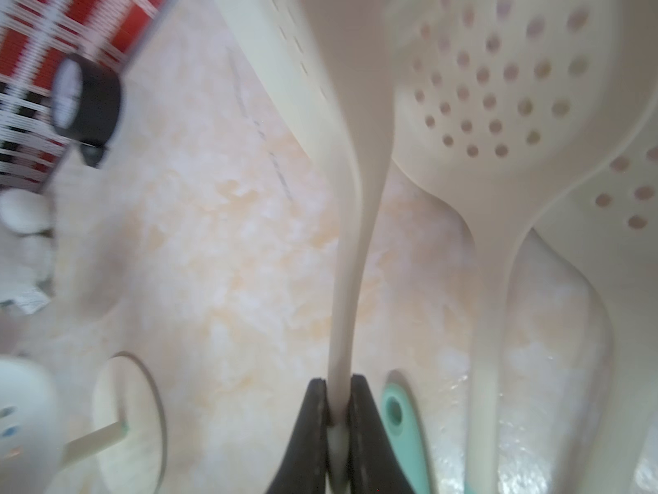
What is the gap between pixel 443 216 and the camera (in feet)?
0.486

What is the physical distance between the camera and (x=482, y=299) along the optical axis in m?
0.136

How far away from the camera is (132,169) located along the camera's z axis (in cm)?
31.2

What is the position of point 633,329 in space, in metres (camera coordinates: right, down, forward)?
(0.118, 0.030, 0.104)

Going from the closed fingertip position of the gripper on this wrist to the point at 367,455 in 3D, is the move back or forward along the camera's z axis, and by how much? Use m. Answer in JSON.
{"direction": "back", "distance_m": 0.033}

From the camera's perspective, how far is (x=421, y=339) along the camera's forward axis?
152 mm

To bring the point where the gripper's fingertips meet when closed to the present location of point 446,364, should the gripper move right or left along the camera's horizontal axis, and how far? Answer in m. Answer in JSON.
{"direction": "right", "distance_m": 0.059}

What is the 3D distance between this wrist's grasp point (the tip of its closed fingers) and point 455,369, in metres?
0.079

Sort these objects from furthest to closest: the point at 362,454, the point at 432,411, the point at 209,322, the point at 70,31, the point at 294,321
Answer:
the point at 70,31, the point at 209,322, the point at 294,321, the point at 432,411, the point at 362,454

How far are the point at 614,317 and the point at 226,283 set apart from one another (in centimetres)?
23.5

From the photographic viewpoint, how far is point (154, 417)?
10.77 inches

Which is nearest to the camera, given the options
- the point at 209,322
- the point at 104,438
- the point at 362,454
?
the point at 362,454

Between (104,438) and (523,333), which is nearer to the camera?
(523,333)

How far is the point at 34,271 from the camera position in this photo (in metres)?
0.399

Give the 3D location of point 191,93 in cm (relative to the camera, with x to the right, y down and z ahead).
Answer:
(-13.0, -13.6, 26.4)

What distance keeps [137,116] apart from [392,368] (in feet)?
1.160

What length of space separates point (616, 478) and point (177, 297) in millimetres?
306

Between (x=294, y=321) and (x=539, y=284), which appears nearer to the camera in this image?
(x=539, y=284)

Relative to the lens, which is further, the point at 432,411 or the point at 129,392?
the point at 129,392

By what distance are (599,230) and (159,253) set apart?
0.328m

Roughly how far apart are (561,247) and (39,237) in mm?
587

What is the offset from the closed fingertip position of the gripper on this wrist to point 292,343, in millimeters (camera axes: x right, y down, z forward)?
(-28, 14, 103)

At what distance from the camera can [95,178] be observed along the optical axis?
356 millimetres

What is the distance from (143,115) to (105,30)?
0.150 m

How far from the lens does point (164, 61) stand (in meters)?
0.287

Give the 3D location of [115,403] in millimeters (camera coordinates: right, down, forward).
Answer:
(-235, 160, 313)

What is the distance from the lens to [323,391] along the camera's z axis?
0.086m
